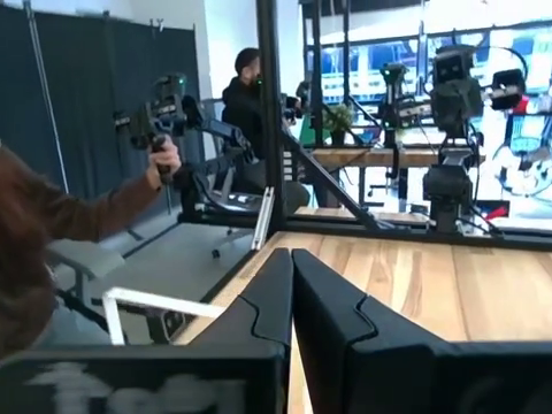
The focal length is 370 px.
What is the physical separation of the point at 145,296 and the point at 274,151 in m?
0.530

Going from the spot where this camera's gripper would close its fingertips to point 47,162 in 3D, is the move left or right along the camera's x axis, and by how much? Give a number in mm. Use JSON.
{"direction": "left", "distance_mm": 1437}

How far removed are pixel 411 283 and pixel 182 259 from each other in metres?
2.445

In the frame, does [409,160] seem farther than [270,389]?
Yes

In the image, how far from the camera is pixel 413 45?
11.113 ft

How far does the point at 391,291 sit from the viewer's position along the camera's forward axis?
612 mm

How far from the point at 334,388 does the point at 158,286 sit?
2592 millimetres

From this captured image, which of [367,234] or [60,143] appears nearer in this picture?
[367,234]

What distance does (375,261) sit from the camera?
2.360 feet

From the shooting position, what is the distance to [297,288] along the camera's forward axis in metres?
0.089

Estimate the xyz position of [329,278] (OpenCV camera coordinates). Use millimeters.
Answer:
(12, 16, 85)

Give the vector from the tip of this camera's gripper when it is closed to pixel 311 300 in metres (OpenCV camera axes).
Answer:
(0.001, 0.003, -0.027)

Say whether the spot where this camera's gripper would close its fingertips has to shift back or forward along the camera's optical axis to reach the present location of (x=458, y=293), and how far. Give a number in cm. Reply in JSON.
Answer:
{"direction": "forward", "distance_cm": 48.6}

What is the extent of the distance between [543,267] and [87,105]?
2.653 metres

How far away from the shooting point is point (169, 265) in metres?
2.791

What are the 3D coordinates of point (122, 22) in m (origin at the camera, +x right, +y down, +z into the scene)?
(-1.119, -1.347, 2.665)

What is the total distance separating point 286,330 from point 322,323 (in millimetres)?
15

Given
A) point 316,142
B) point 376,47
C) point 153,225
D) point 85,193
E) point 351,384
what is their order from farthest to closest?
point 153,225 → point 376,47 → point 85,193 → point 316,142 → point 351,384

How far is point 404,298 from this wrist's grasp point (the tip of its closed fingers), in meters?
0.534

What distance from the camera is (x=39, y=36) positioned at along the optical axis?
2.161 m

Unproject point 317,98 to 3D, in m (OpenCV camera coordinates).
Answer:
(0.226, -0.589, 2.033)

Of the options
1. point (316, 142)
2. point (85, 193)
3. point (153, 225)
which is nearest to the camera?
point (316, 142)

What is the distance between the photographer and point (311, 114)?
2055 mm

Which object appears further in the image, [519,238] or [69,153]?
[69,153]

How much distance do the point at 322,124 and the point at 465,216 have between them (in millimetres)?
1351

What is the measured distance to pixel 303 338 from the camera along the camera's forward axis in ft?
0.299

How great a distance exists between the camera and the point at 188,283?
2496 mm
